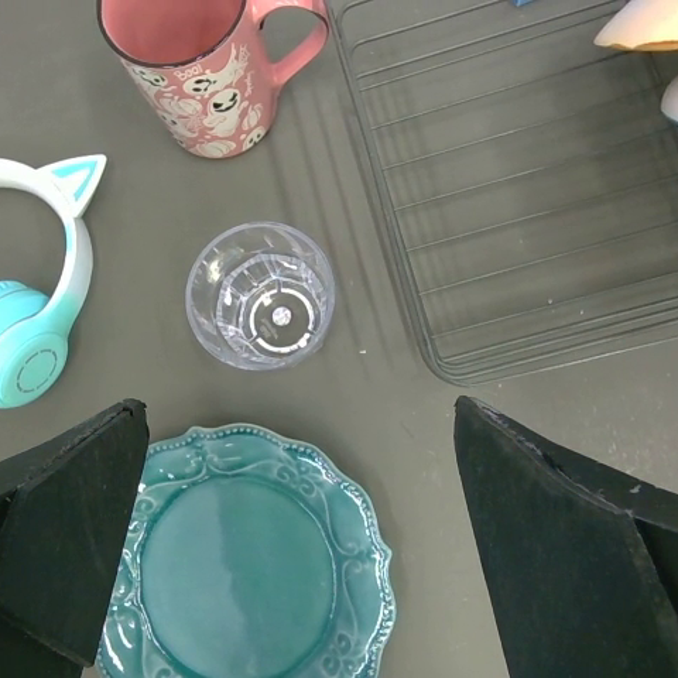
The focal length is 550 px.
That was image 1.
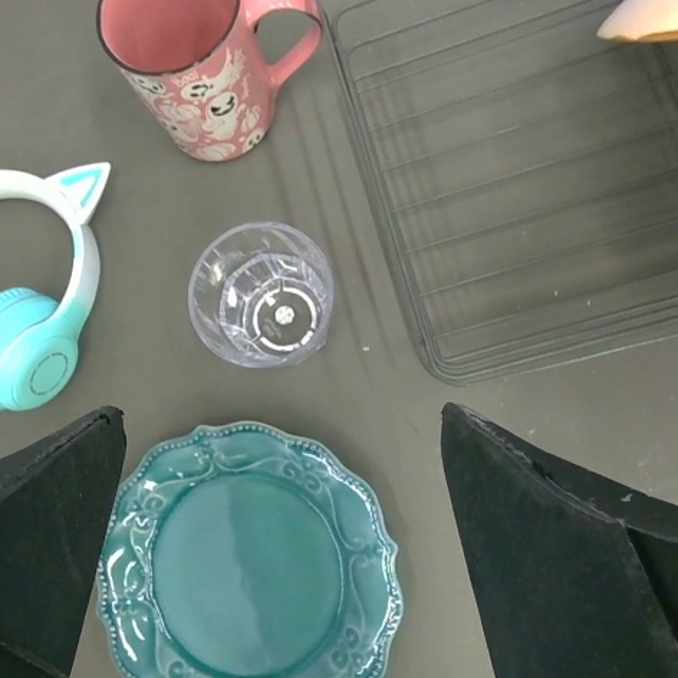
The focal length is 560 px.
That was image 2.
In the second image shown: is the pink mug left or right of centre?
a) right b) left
b

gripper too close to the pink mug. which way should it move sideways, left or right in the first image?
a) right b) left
a

